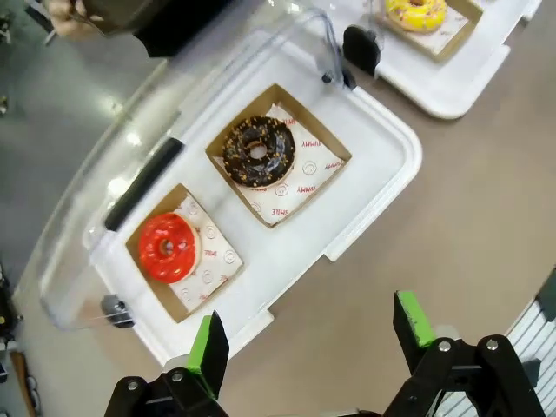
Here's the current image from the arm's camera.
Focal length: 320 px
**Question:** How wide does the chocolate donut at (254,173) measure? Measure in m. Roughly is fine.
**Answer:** 0.09

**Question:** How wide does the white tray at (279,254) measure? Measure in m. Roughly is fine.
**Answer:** 0.23

